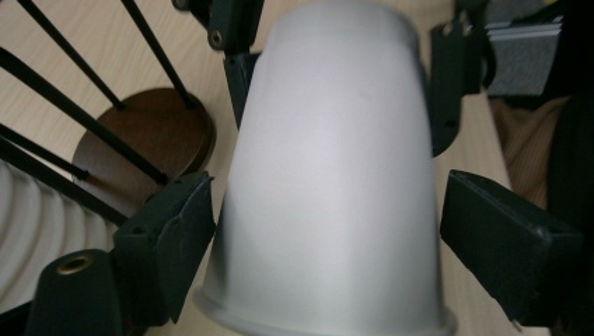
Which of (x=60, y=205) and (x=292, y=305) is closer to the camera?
(x=292, y=305)

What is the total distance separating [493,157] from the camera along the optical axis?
0.184 metres

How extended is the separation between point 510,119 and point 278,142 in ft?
0.802

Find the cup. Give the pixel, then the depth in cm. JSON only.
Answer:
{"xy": [329, 139], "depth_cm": 7.8}

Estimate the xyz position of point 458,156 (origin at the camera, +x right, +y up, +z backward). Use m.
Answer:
(0.100, 0.008, -0.188)

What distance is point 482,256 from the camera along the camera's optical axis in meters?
0.070

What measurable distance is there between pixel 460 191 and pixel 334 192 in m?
0.035

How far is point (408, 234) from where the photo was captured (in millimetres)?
74

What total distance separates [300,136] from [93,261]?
53 mm

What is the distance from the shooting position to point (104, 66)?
0.991 feet

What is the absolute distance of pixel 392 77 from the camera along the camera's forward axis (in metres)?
0.087

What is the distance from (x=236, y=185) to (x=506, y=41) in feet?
4.388

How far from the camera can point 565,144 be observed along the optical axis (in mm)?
210

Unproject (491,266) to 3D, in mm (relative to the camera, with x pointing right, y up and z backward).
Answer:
(43, -22, -67)

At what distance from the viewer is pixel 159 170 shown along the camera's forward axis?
0.208 meters

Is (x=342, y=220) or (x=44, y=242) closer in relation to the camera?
(x=342, y=220)

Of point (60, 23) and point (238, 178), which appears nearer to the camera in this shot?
point (238, 178)

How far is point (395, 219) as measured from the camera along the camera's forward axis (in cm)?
7.3
